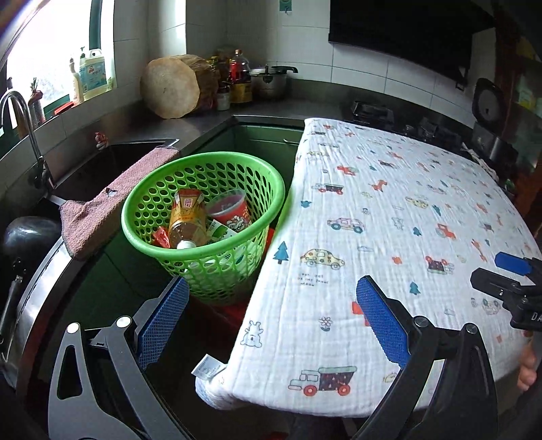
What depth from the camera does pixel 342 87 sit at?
3.255 feet

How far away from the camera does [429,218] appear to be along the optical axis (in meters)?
0.287

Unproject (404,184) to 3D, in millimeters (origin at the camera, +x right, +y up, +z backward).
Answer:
(269, 69, -362)

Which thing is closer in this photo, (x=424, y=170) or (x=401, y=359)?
(x=401, y=359)

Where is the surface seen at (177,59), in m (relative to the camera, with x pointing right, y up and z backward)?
(-0.372, 0.622, -0.573)

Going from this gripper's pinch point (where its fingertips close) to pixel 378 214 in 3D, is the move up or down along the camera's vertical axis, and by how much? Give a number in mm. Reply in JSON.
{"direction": "up", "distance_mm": 42}

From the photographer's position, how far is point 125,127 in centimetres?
71.5

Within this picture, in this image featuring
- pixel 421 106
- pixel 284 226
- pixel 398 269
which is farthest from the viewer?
pixel 421 106

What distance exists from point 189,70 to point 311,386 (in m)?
0.915

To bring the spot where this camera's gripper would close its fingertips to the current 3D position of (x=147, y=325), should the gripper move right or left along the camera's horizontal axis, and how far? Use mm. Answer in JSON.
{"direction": "left", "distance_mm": 49}

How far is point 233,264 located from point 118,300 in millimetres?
307

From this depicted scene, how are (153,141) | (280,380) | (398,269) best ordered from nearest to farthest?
(280,380) → (398,269) → (153,141)

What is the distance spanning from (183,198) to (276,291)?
26.3 cm

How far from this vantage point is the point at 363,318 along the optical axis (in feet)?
0.580

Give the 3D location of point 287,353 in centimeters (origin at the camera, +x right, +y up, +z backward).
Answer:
(1.2, -11.8, -15.5)

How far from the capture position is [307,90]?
1.057 meters

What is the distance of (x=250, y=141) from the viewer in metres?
0.824

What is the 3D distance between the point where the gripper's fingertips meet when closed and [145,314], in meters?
0.082

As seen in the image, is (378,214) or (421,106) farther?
(421,106)

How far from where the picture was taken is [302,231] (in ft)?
0.877

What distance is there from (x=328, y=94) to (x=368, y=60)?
0.342m

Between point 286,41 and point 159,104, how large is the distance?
790 millimetres

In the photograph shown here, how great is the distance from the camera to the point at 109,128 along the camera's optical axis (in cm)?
63.1

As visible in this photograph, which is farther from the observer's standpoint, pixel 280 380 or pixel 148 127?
pixel 148 127

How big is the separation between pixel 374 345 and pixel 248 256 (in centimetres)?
21.3

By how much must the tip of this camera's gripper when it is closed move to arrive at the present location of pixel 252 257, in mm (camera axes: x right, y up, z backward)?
(-32, -26, -188)

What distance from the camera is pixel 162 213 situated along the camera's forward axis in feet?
1.287
